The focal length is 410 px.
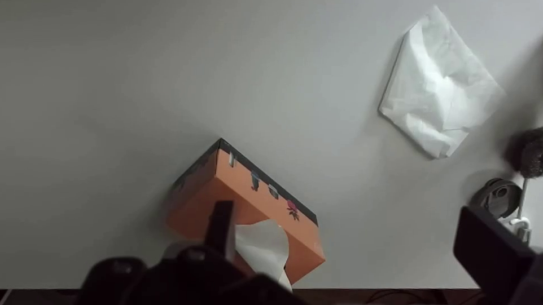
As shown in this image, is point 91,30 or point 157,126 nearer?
point 91,30

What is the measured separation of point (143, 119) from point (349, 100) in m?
0.322

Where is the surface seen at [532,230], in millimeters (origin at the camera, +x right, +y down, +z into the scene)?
(519, 157, 820)

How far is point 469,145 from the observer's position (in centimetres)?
71.0

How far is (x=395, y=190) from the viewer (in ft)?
2.459

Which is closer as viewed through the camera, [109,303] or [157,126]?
[109,303]

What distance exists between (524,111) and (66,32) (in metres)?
0.710

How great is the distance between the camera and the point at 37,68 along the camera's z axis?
59.7cm

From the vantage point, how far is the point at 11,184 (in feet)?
2.281

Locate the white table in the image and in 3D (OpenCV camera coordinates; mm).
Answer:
[77, 80], at (-284, -105, 610)

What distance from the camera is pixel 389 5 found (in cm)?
58.5

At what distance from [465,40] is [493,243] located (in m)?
0.561

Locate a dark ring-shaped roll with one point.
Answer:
[497,197]

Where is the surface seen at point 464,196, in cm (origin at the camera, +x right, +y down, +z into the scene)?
(35.8, 8.2, 76.5)

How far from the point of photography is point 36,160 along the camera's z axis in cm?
67.5

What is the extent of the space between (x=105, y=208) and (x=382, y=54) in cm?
53.3

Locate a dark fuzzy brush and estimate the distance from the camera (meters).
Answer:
(542, 150), 0.660 meters

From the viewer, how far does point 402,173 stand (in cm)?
73.1

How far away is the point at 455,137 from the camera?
68.5 cm

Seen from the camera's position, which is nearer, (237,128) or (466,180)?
(237,128)
